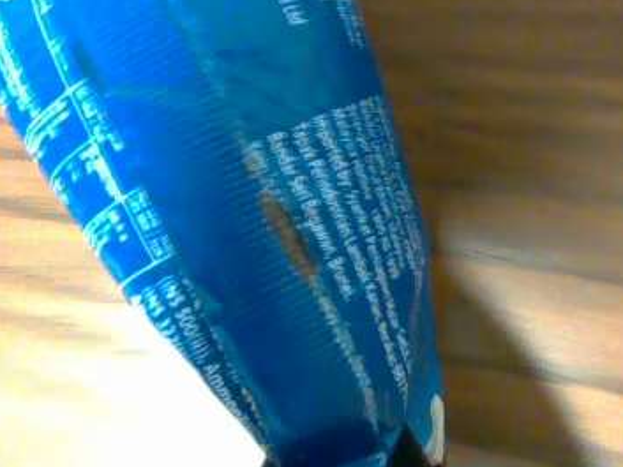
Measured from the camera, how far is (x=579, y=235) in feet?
0.375

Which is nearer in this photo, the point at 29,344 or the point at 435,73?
the point at 435,73

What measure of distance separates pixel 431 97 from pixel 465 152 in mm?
13

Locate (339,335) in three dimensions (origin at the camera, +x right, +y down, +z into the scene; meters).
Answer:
(0.003, 0.012, 0.068)

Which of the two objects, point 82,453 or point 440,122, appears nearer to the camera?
point 440,122

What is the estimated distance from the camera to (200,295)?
65 mm

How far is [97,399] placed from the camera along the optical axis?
149mm

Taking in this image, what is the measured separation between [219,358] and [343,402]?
0.051ft

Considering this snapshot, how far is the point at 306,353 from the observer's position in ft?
0.220

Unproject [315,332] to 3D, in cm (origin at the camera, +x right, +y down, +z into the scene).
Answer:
(0.1, 1.2, 6.7)

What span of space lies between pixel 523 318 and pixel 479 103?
0.152 ft

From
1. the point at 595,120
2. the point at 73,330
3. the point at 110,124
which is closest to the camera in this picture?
the point at 110,124

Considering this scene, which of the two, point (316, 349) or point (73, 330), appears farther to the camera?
point (73, 330)

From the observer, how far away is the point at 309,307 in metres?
0.067

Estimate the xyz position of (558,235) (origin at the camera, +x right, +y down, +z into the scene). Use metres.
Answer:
(0.051, 0.000, 0.115)

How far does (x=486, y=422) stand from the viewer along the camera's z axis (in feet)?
0.422

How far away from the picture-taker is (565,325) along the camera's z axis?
0.119 m

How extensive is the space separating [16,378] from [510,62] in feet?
0.470

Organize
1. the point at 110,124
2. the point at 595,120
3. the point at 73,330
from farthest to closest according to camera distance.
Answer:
the point at 73,330
the point at 595,120
the point at 110,124

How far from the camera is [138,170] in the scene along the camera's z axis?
0.064 m

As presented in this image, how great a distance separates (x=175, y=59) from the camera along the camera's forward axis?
63 millimetres

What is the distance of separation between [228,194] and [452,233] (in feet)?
0.221
